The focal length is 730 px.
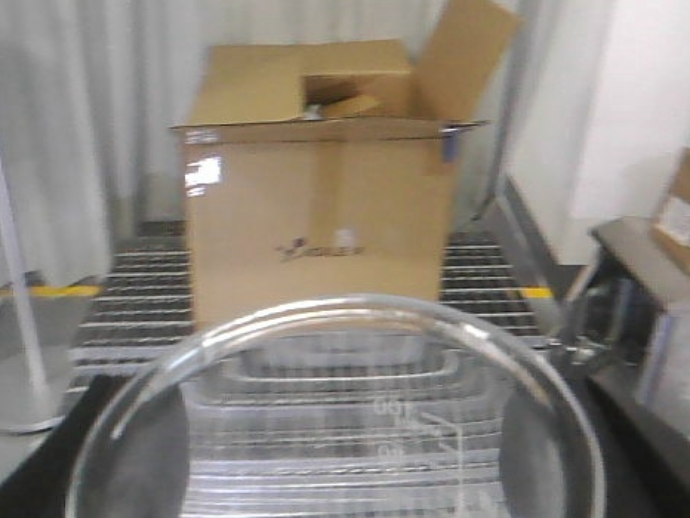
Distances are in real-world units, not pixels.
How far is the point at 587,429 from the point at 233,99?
1.38 m

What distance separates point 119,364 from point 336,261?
0.48m

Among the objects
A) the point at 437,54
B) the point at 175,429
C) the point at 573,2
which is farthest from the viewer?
the point at 573,2

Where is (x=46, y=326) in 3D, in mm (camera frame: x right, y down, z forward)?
(-758, 171, 1878)

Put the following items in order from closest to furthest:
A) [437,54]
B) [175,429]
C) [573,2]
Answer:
[175,429]
[437,54]
[573,2]

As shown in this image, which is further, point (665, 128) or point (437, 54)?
point (665, 128)

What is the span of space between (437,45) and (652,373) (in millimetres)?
824

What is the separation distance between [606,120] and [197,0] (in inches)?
40.68

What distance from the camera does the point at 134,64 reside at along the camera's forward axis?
1790 mm

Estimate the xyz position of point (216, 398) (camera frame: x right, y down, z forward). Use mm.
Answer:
(-22, 24, 128)

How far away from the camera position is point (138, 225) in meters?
2.03

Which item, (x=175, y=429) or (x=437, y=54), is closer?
(x=175, y=429)

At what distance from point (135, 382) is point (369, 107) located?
5.073 feet

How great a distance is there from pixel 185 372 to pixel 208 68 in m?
1.65

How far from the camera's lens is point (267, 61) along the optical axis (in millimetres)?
1663

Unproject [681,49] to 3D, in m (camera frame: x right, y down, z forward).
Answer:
(0.778, -0.485, 1.680)

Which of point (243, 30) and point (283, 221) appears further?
point (243, 30)

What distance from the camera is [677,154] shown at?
180.9 cm

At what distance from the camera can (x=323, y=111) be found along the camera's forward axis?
1.63m

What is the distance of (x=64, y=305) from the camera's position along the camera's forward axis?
1.96 m

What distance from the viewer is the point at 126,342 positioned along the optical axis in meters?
1.51

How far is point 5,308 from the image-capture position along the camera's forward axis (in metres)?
1.95

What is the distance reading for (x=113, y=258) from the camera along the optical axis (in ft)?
6.40
